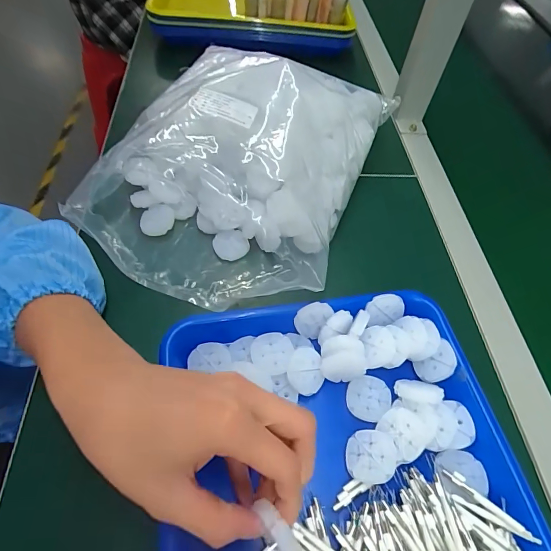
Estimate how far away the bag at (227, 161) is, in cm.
42.0
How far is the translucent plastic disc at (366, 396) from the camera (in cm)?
30.4
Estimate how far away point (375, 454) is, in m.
0.271
